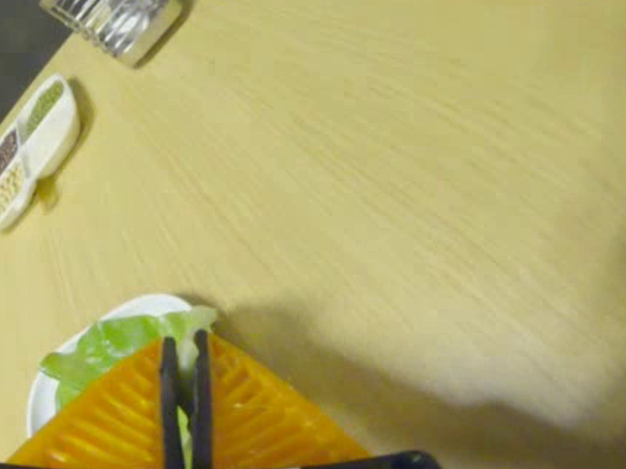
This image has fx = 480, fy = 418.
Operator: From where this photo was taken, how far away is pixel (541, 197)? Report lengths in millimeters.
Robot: Approximately 140 millimeters
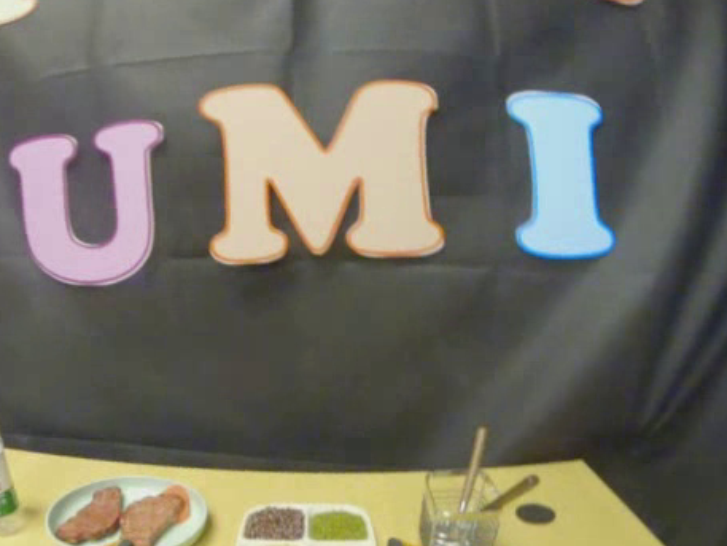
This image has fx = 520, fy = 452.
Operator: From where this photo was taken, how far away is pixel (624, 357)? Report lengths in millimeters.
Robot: Approximately 809 millimeters
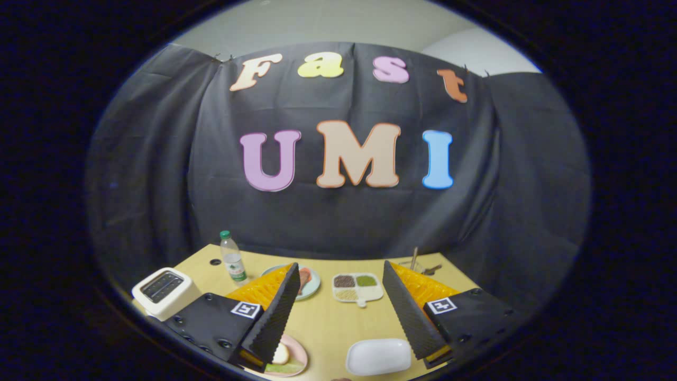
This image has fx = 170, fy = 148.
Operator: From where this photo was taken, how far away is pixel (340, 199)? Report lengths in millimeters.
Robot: Approximately 767 millimeters
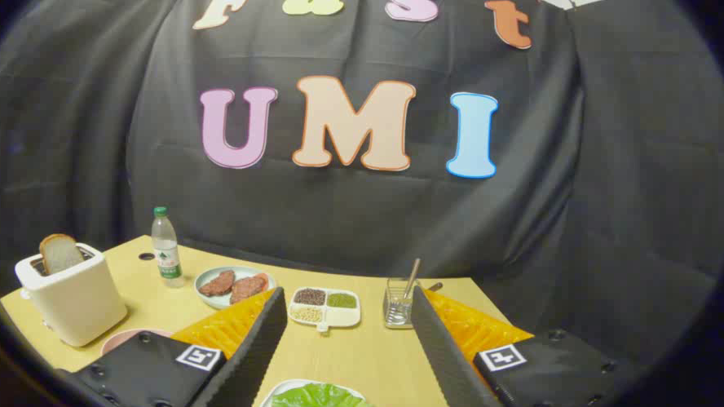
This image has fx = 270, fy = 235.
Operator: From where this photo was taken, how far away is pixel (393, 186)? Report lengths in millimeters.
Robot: Approximately 841 millimeters
